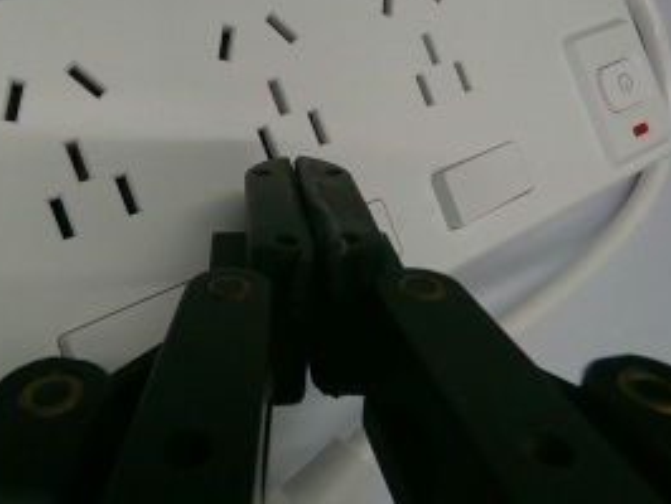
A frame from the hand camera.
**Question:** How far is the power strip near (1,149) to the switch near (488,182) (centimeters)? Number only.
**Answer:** 10.8

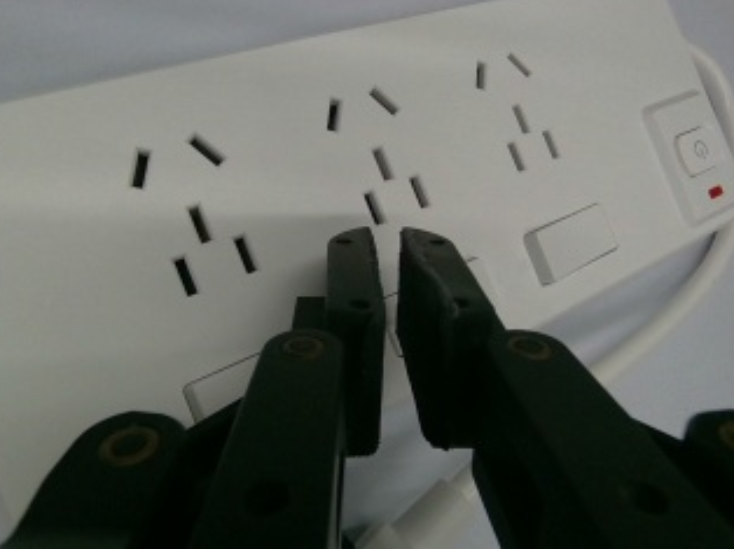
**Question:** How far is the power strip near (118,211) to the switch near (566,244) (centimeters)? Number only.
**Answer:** 10.7

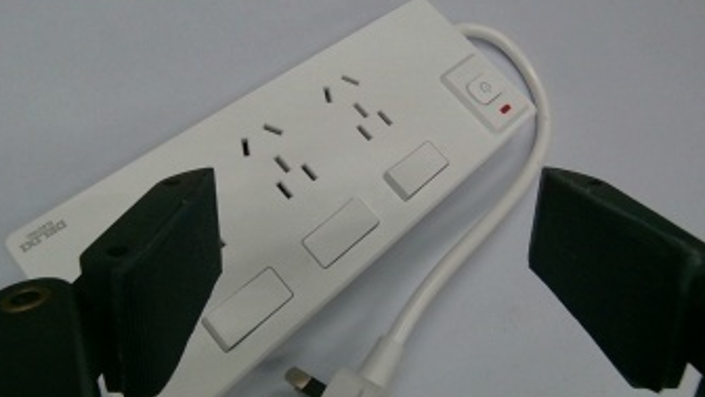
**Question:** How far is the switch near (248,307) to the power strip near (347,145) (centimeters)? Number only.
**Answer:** 7.5

